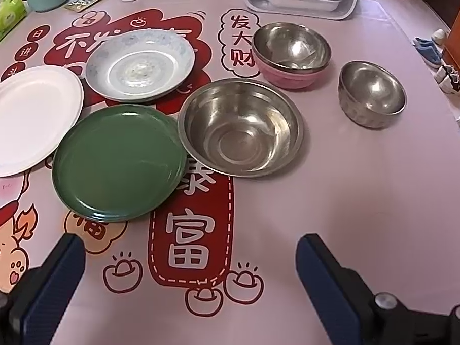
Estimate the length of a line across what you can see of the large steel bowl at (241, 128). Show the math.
Physical size ≈ 15.7 cm
Edge pixels: (178, 114), (304, 141)
Size in the image = √((304 - 178)² + (141 - 114)²) = 129 px
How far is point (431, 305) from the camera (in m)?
0.26
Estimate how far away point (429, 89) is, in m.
0.47
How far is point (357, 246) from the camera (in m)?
0.32
